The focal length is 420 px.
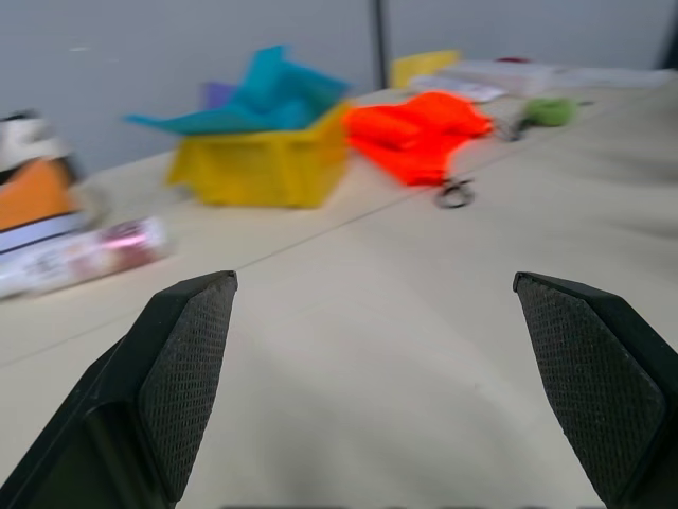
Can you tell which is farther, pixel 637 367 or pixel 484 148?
pixel 484 148

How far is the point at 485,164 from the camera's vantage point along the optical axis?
43.4cm

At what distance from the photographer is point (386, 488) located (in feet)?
0.56

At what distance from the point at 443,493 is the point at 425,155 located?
36.3 centimetres

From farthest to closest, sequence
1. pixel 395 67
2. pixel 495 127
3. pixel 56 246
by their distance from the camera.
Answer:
pixel 395 67 → pixel 495 127 → pixel 56 246

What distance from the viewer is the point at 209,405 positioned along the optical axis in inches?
3.28

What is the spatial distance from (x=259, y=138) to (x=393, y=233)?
14.5 cm

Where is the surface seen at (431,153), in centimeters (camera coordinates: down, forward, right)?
(-11.5, 46.3, 10.2)

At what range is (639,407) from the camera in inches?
2.41

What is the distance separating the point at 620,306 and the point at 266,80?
0.34 m

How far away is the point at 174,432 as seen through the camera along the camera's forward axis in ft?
0.22

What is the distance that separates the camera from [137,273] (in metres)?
0.34

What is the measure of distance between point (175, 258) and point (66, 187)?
12.9 centimetres

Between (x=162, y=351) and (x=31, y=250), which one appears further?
(x=31, y=250)

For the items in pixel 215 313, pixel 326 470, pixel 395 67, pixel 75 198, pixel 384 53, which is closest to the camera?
pixel 215 313

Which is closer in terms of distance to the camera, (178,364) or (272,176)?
(178,364)

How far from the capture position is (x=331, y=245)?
341 millimetres

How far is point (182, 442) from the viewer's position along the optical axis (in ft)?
0.23

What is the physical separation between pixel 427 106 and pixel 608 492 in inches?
19.65

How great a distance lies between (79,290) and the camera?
1.088 feet

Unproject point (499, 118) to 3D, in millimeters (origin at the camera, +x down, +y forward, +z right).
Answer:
(-185, 554, 212)

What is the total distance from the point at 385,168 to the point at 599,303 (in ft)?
1.30

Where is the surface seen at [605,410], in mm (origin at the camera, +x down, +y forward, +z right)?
(26, 69, 44)
